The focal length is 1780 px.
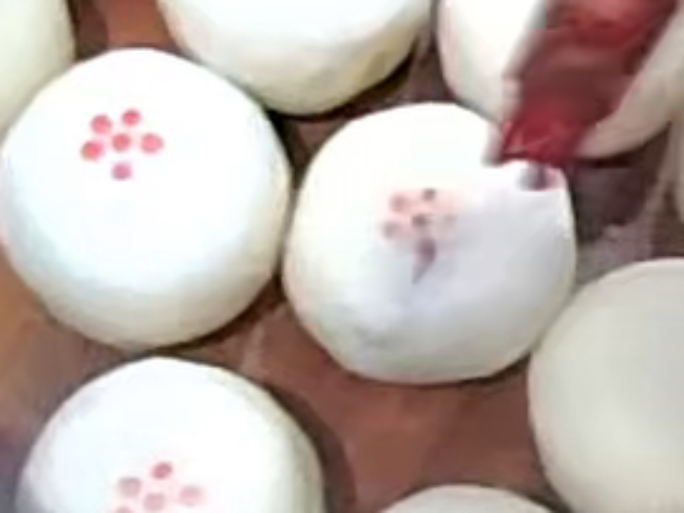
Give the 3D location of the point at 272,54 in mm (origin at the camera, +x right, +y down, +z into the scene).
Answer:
(-12, -36, 311)

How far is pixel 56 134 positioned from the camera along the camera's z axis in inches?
11.65

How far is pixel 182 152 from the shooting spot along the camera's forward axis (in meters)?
0.30

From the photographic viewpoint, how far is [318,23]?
1.024ft

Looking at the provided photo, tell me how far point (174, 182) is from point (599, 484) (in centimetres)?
8.6

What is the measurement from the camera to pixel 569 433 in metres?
0.29

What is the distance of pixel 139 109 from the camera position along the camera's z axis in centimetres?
30.1

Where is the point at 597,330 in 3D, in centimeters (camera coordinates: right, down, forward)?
(4.2, 1.2, 29.6)

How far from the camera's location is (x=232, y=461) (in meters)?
0.29

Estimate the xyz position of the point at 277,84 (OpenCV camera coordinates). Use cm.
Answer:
(-1.1, -3.0, 31.2)

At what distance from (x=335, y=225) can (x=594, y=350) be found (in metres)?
0.05

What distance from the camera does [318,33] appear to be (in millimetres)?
312

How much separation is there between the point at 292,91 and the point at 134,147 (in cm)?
3.1

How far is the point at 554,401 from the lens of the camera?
11.60 inches

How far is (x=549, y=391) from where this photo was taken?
0.969 ft

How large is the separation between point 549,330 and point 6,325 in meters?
0.10
